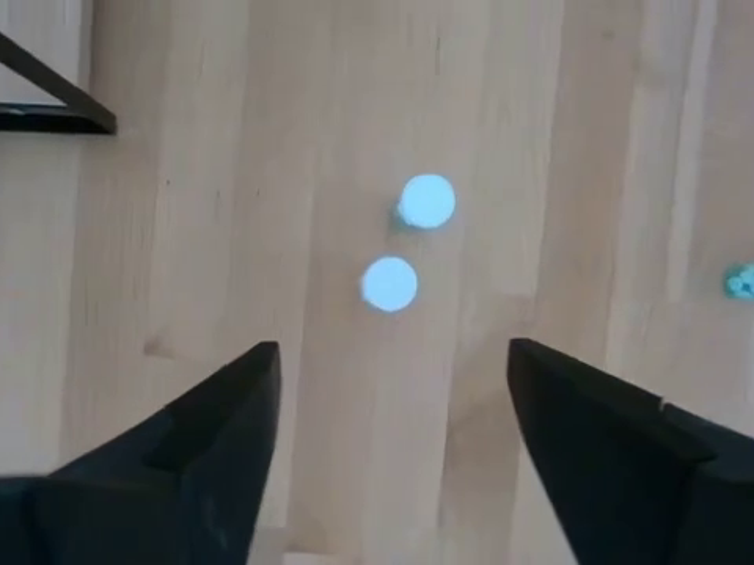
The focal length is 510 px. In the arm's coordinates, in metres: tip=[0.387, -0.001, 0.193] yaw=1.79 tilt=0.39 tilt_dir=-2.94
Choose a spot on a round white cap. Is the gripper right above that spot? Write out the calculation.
Round white cap: pixel (388, 280)
Where the gripper would land: (363, 317)
Gap right in the image ≈ 0.010 m
Gap up in the image ≈ 0.021 m
Image right, in the arm's axes = (cos(yaw), sin(yaw)) = (cos(1.79), sin(1.79)) = (-0.217, 0.976)
Image up, in the arm's axes = (-sin(yaw), cos(yaw)) = (-0.976, -0.217)
Move = gap right · image right + gap up · image up = 0.010 · (-0.217, 0.976) + 0.021 · (-0.976, -0.217) = (-0.023, 0.005) m
Target = tip + move = (0.387, -0.001) + (-0.023, 0.005) = (0.364, 0.004) m
Length of the move = √((-0.023)² + 0.005²) = 0.024 m
Lined up (within 0.02 m)? 0.024 ≥ 0.02, so no
